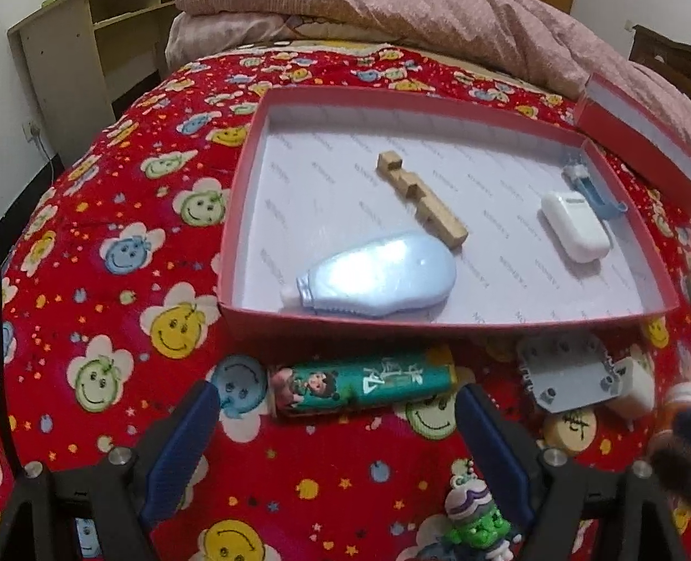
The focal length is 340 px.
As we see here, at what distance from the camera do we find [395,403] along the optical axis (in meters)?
0.13

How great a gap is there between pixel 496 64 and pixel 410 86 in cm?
42.6

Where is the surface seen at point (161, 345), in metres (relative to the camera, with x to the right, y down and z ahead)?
(-0.087, 0.030, 0.141)

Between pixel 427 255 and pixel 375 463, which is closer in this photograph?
pixel 375 463

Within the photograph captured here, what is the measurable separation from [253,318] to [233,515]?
0.273ft

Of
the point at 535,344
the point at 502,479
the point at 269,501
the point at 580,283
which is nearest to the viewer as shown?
the point at 502,479

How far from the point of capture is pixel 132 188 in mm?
188

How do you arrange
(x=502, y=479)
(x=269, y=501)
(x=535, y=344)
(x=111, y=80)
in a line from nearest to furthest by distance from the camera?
(x=502, y=479) < (x=269, y=501) < (x=535, y=344) < (x=111, y=80)

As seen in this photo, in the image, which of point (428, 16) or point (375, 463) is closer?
point (375, 463)

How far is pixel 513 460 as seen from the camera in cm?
7.0

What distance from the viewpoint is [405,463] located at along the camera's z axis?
126 mm

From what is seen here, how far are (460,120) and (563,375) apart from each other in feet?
0.64

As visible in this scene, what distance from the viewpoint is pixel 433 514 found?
115mm

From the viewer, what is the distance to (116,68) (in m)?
1.15

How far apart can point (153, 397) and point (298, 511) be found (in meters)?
0.08

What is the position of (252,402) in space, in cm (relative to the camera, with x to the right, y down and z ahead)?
(-4.0, 5.2, 13.4)

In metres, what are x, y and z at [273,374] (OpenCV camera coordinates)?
(-0.029, 0.038, 0.134)

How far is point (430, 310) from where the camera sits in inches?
6.36

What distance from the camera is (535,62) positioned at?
526 millimetres

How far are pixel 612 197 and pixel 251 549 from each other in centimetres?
33.8

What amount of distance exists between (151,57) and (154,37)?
13.0cm

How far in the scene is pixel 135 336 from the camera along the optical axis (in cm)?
14.1

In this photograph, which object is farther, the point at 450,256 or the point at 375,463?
the point at 450,256
